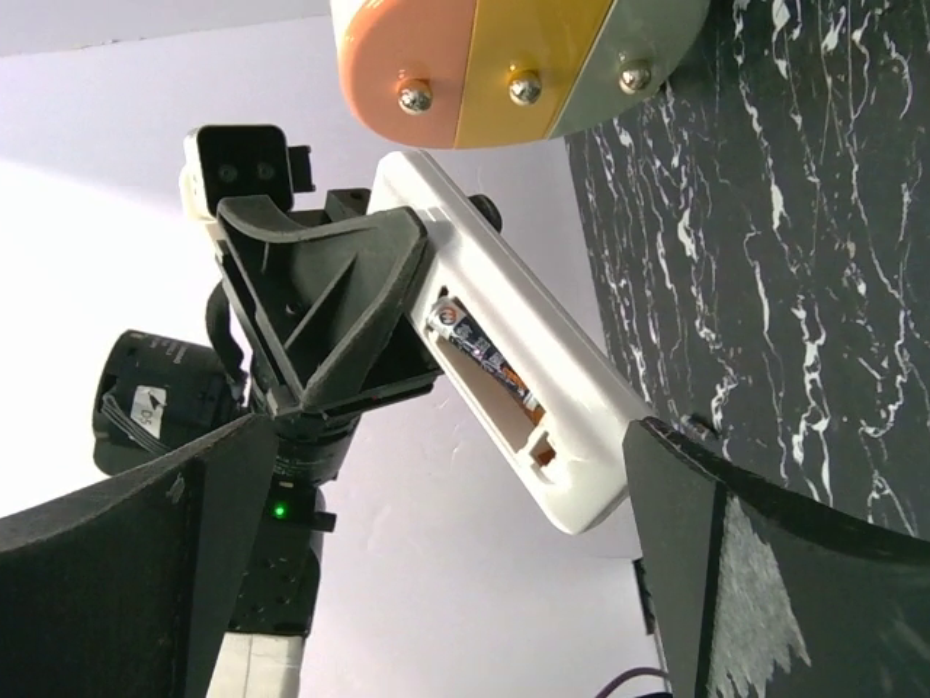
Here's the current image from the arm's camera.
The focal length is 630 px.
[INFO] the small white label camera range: 0.294 m.
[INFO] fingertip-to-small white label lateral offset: Left 0.145 m.
